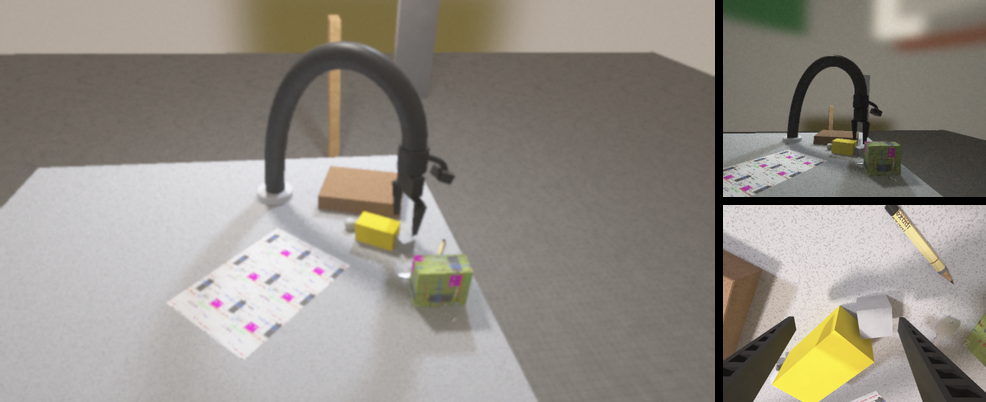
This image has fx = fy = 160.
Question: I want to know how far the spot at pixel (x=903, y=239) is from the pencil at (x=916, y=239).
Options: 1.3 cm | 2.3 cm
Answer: 1.3 cm

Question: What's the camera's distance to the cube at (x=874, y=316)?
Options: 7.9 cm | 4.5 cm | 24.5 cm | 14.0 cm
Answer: 14.0 cm

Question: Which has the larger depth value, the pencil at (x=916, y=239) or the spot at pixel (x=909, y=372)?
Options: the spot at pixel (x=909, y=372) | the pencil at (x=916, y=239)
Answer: the spot at pixel (x=909, y=372)

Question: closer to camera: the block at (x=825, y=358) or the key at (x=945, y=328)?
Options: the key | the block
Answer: the block

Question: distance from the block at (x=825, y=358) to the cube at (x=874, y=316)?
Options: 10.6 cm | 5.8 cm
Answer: 5.8 cm

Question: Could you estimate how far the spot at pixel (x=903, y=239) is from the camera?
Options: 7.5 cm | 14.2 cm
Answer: 14.2 cm

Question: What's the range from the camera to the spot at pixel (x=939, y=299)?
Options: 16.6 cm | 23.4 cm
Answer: 16.6 cm

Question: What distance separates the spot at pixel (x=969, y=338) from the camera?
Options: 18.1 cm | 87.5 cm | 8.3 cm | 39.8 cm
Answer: 18.1 cm

